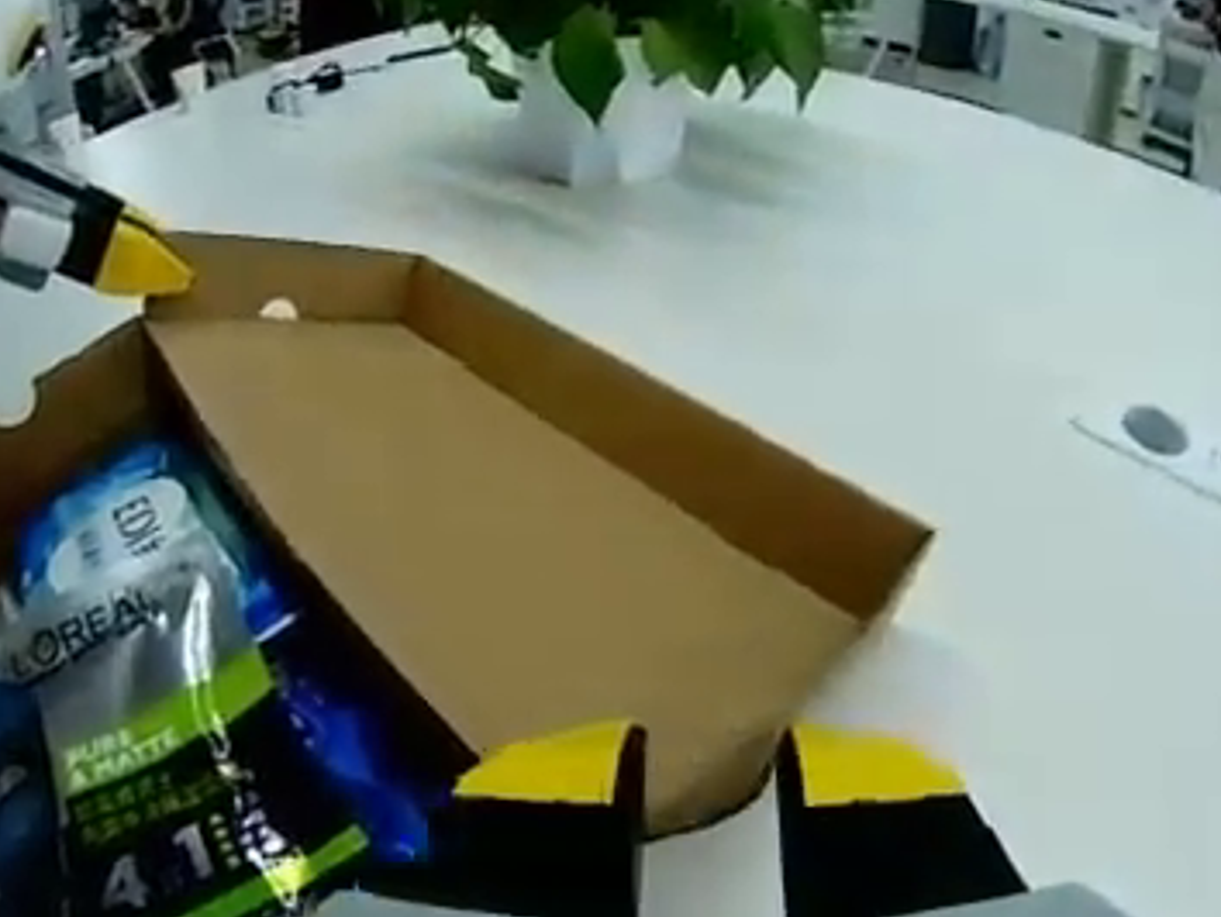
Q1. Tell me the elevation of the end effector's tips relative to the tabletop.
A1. The tips are 0.094 m up.

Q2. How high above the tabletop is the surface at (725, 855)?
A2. Its height is 0.000 m.

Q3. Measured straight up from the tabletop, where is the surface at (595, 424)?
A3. Its height is 0.024 m.

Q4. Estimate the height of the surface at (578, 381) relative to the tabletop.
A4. It's 0.035 m up.

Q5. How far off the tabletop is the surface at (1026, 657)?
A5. It's 0.000 m up.

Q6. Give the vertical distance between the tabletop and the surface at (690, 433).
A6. It's 0.038 m up.

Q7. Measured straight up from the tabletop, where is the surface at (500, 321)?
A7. It's 0.041 m up.

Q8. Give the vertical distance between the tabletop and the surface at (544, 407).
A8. It's 0.019 m up.

